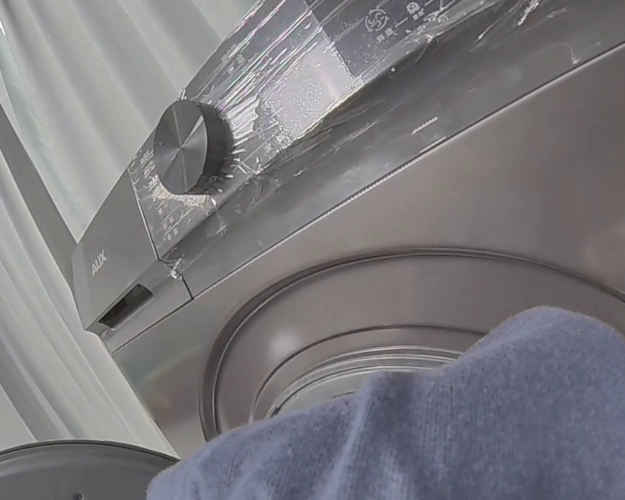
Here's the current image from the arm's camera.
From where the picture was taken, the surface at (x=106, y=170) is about 1.054 m away.
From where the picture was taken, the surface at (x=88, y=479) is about 0.260 m away.
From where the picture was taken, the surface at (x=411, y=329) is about 0.206 m away.
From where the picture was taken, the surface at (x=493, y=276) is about 0.171 m away.
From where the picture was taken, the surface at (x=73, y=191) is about 1.156 m away.
